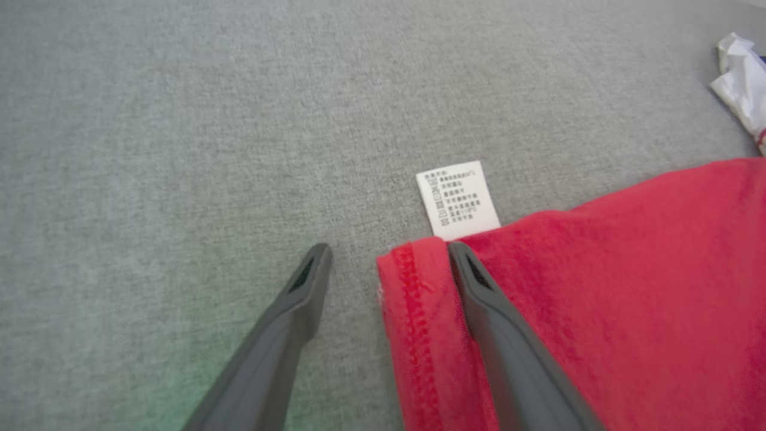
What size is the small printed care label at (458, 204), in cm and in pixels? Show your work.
Real span ≈ 2.8 cm
Opposite edges: (448, 166), (467, 235)
Apparent span = √((467 − 448)² + (235 − 166)²) = 72 px
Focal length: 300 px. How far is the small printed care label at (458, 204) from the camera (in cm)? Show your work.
Distance = focal length × real span ÷ apparent span = 300 × 2.8 ÷ 72 = 11.7 cm
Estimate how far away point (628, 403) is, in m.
0.090
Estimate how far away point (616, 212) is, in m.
0.116
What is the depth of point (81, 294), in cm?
7.9
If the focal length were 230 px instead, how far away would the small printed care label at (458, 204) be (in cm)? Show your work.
Distance = focal length × real span ÷ apparent span = 230 × 2.8 ÷ 72 = 8.9 cm
